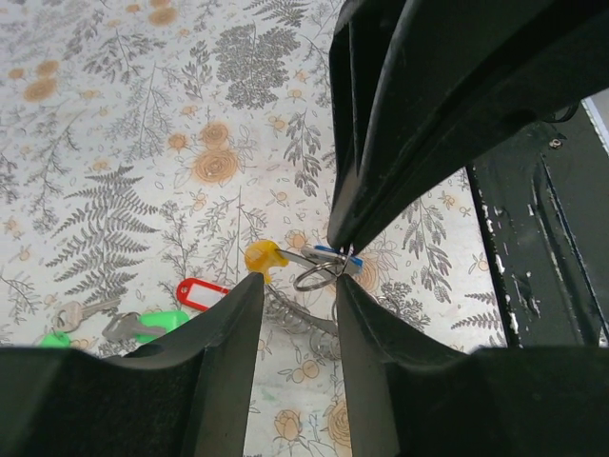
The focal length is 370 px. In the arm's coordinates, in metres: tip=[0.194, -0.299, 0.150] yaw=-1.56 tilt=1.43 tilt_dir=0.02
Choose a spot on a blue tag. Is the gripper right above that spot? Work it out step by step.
Blue tag: pixel (333, 255)
Spot straight below the gripper: (317, 359)
Gap right in the image ≈ 0.014 m
Gap up in the image ≈ 0.011 m
Image right, in the arm's axes = (cos(yaw), sin(yaw)) = (cos(-1.56), sin(-1.56)) = (0.011, -1.000)
Image up, in the arm's axes = (-sin(yaw), cos(yaw)) = (1.000, 0.011)
Move = gap right × image right + gap up × image up = 0.014 × (0.011, -1.000) + 0.011 × (1.000, 0.011) = (0.011, -0.014) m
New position = tip + move = (0.194, -0.299) + (0.011, -0.014) = (0.205, -0.313) m
Length of the move = √(0.011² + (-0.014)²) = 0.018 m
Lined up (within 0.02 m)? 0.018 < 0.02, so yes
